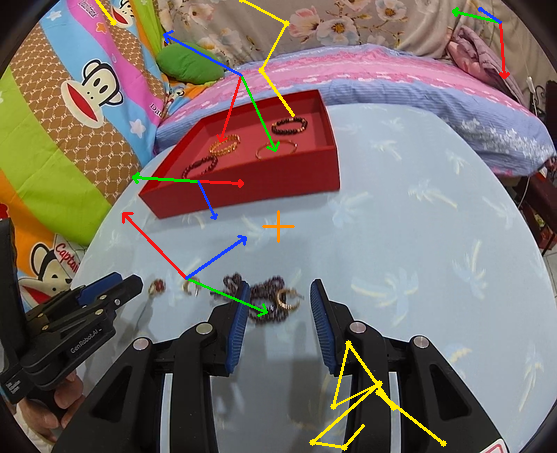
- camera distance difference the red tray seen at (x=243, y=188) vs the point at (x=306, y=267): 2 in
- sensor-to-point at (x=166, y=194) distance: 9 in
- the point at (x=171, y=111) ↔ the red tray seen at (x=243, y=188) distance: 24 in
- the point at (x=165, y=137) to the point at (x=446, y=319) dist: 26 in
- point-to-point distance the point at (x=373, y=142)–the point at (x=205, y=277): 10 in
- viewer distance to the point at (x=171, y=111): 23 in
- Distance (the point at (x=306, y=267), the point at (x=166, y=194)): 7 in
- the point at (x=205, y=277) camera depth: 7 in
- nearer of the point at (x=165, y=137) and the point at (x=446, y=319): the point at (x=446, y=319)
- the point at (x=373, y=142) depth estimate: 10 in
